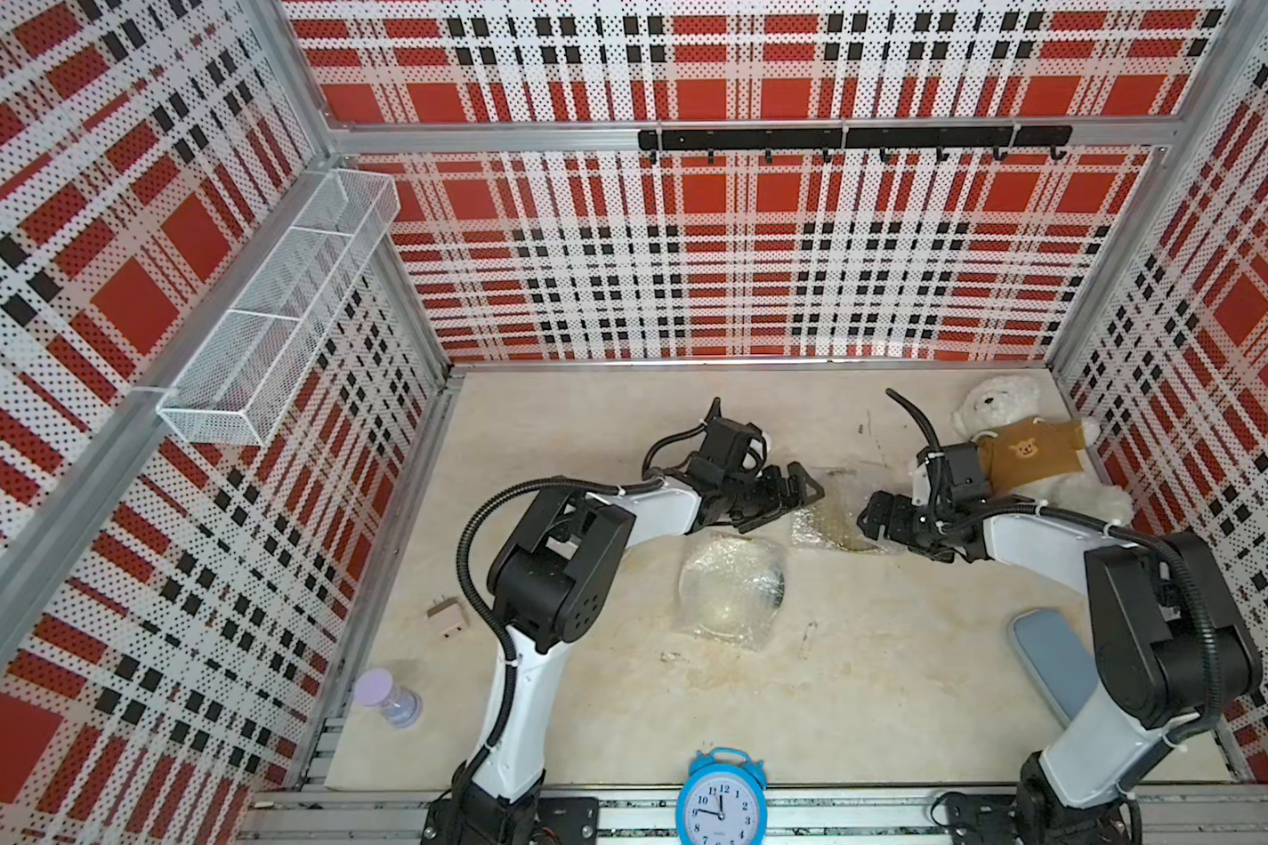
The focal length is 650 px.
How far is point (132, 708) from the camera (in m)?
0.620
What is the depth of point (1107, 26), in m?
0.825
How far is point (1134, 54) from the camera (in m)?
0.854
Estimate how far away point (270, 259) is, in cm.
76.1
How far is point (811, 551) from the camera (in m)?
0.976
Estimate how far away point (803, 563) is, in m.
0.970
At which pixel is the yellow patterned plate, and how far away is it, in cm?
(837, 525), 98.7 cm
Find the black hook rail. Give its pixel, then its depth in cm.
(1000, 138), 90.3 cm
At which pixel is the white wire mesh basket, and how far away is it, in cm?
(229, 391), 69.3 cm
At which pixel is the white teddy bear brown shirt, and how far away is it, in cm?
(1026, 454), 99.6 cm
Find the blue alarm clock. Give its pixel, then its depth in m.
(721, 803), 0.746 m
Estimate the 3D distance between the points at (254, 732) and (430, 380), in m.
0.648
